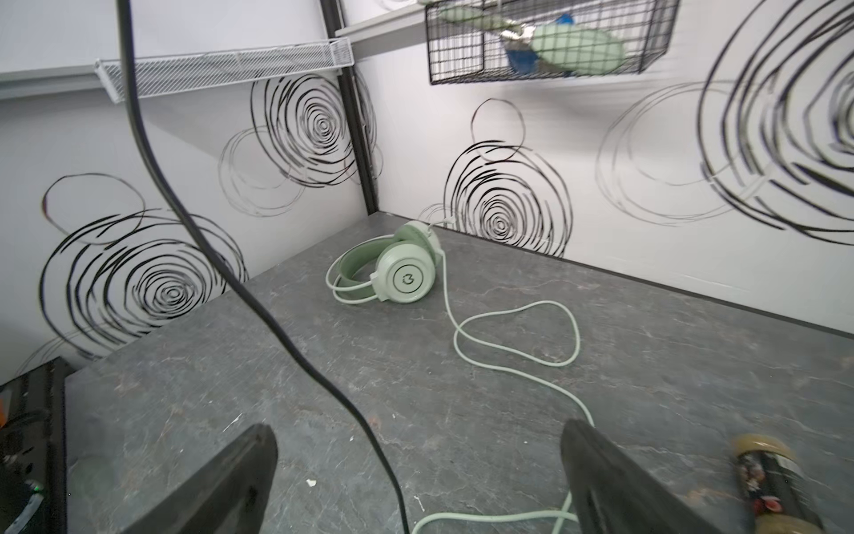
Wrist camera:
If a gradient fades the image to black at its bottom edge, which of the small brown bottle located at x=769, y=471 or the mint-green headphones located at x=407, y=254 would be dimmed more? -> the small brown bottle
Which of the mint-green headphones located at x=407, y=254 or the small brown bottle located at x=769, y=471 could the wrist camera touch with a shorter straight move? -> the small brown bottle
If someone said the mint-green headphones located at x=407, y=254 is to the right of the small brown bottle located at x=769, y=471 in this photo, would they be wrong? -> yes
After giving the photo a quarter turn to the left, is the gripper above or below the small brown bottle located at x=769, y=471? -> below
